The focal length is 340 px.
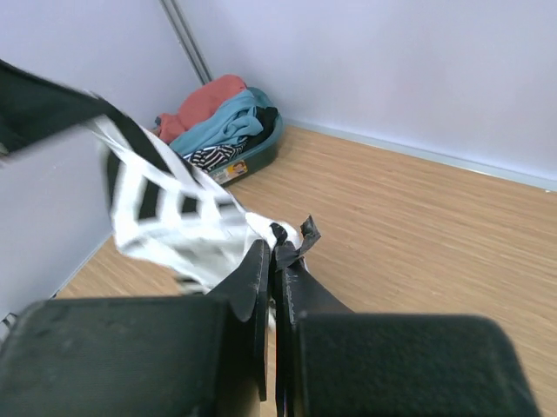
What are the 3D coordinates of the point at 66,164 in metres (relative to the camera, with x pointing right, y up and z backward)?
(-0.456, 0.093, -0.722)

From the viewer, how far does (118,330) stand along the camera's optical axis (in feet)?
0.107

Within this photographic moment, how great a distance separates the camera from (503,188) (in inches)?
23.76

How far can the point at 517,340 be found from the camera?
466mm

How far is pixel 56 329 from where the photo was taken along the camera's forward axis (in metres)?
0.032

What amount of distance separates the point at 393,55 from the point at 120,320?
0.646 m

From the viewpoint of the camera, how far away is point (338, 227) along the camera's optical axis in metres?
0.646

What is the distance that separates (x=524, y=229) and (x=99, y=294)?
80.0 cm

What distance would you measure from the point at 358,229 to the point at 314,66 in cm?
34.5

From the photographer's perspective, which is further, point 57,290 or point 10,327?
point 57,290

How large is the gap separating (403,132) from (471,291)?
1.116ft

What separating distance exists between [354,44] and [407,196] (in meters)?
0.295

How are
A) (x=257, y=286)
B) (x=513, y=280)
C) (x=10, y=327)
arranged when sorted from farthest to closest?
(x=10, y=327)
(x=513, y=280)
(x=257, y=286)

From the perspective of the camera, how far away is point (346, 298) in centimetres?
56.3

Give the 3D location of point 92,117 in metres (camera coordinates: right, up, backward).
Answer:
(-0.156, 0.075, -0.282)

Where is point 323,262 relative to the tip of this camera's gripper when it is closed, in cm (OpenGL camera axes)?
(8.1, -8.0, -46.2)

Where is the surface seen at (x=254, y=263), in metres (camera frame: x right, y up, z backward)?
(-0.008, -0.018, -0.110)

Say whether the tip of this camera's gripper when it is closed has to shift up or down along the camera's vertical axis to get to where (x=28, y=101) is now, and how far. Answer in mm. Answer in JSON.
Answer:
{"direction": "up", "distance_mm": 96}

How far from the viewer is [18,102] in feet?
0.794

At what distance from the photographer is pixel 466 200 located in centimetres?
60.8

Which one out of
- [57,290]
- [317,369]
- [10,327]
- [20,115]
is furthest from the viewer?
[57,290]

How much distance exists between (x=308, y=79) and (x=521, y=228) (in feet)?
1.612

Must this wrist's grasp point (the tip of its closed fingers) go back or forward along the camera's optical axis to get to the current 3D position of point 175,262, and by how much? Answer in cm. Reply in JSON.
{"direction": "forward", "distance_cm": 8.8}

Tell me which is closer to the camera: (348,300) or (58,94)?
(58,94)

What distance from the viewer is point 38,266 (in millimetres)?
747

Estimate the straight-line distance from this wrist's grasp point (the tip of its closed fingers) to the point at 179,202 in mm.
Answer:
129

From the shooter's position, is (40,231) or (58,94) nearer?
(58,94)
